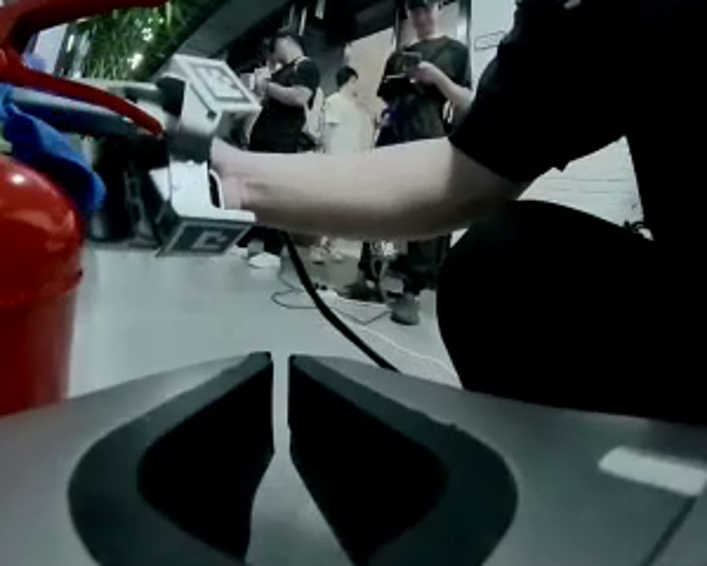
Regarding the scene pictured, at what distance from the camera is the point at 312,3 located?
3272mm

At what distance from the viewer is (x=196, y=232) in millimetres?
225

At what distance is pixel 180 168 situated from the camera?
0.21 m

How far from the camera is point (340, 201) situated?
303 millimetres

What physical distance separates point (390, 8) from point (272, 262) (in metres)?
3.01

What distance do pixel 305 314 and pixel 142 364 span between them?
2.400 feet

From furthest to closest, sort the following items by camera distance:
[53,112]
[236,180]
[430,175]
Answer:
[430,175] → [236,180] → [53,112]

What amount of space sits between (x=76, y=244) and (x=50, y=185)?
0.03 metres

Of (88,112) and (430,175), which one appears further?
(430,175)

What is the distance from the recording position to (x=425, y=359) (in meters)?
1.25

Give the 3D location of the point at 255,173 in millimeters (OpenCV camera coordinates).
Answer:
(-78, -87, 269)

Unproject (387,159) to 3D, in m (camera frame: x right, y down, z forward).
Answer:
(0.035, -0.114, 0.323)

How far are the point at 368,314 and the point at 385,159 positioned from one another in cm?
132.3

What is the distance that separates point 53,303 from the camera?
10.6cm

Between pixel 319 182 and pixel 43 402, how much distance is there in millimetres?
248

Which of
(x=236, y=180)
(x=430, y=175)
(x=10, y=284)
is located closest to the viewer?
(x=10, y=284)

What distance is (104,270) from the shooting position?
4.224ft

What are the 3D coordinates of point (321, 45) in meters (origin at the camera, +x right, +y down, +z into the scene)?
(-0.278, -2.733, 3.521)

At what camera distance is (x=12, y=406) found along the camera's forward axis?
92mm

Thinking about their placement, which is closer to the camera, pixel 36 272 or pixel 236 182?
pixel 36 272

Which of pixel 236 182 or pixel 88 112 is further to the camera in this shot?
pixel 236 182

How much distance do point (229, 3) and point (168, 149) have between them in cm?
491.1

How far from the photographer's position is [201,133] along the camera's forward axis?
212 mm
